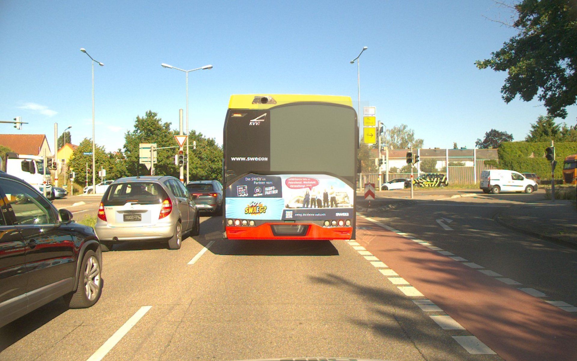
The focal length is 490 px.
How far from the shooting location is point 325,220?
9099 mm

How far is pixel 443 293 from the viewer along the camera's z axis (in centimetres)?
661

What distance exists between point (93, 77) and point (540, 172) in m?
55.9

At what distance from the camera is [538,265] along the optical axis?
902cm

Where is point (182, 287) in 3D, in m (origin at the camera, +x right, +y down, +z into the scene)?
(-1.58, 1.49, 6.91)

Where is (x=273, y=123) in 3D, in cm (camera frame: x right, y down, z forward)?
(-36, -96, 907)

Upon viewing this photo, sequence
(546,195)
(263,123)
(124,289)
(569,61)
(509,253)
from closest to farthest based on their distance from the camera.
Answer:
(124,289) → (263,123) → (509,253) → (569,61) → (546,195)

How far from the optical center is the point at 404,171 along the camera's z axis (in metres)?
65.5

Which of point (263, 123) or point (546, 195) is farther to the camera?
point (546, 195)

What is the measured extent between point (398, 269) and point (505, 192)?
3450cm

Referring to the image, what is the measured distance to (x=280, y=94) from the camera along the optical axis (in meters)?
9.20

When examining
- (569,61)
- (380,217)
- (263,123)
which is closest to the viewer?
(263,123)

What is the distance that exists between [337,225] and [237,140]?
240cm

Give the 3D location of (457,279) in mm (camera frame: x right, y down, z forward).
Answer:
(2538, 1509, 7511)

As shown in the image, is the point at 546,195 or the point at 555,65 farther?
the point at 546,195

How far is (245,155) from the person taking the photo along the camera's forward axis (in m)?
8.99

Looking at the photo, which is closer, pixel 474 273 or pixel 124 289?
pixel 124 289

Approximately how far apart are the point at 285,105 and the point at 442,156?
197 ft

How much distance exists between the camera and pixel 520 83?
576 inches

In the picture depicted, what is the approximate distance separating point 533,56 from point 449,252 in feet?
19.5

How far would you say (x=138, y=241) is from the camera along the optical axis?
34.0ft

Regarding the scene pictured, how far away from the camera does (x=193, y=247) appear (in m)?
11.1

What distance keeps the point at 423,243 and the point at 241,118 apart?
552 centimetres
